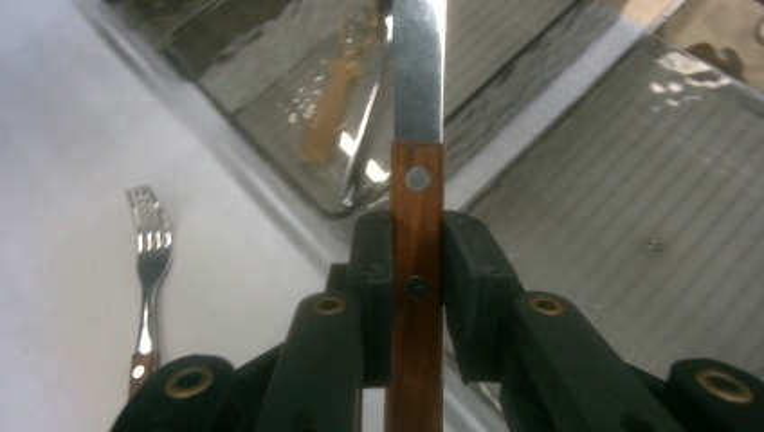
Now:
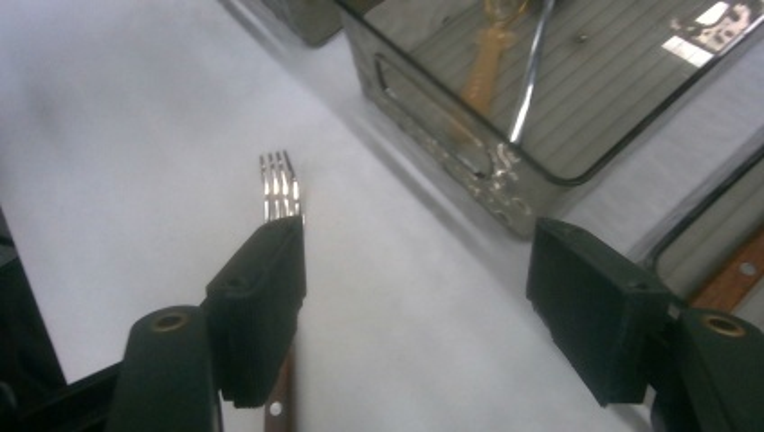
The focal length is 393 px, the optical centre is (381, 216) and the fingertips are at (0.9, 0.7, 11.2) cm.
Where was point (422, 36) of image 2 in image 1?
[285, 67]
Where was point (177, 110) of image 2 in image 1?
[58, 148]
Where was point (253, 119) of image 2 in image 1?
[128, 154]
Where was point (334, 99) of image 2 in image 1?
[204, 131]
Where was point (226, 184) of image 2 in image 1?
[100, 218]
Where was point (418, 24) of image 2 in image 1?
[276, 57]
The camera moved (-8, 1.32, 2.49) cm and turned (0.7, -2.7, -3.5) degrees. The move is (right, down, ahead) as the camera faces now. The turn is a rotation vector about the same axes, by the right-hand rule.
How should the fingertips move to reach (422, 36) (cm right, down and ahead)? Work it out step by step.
In image 1: (285, 67)
Lens distortion: small
Without the rotation = (285, 67) rotated by (-0.7, 2.7, 3.5) degrees = (314, 69)
Parallax in x = 314 - 422 = -108 px
Pixels from centre = 314 - 381 = -67 px
Depth = (focal length * move right - pixels from centre * move ahead) / parallax = (393 * (-8) - (-67) * 2.49) / (-108) = (-3144 - (-166.83)) / (-108) = -2977.17 / (-108) = 27.6 cm
Right of the camera = (x - centre x) * depth / focal length = (422 - 381) * 27.6 / 393 = 2.9 cm
Down from the camera = (y - centre y) * depth / focal length = (36 - 216) * 27.6 / 393 = -12.6 cm
From the fingertips = (right, down, depth) - fingertips = (2.9, -12.6, 27.6) - (0.9, 0.7, 11.2) = (2.0, -13.3, 16.4) cm
Would the fingertips close on that exact spot? no
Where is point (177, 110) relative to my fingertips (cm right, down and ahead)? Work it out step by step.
In image 1: (58, 148)
Lens distortion: small
Without the rotation = (58, 148) rotated by (-0.7, 2.7, 3.5) degrees = (93, 137)
Parallax in x = 93 - 177 = -84 px
Pixels from centre = 93 - 381 = -288 px
Depth = (focal length * move right - pixels from centre * move ahead) / parallax = (393 * (-8) - (-288) * 2.49) / (-84) = (-3144 - (-717.12)) / (-84) = -2426.88 / (-84) = 28.9 cm
Right of the camera ≈ -15.2 cm
Down from the camera ≈ -7.8 cm
From the fingertips = (right, down, depth) - fingertips = (-15.2, -7.8, 28.9) - (0.9, 0.7, 11.2) = (-16.1, -8.5, 17.7) cm
Would the fingertips close on that exact spot? no
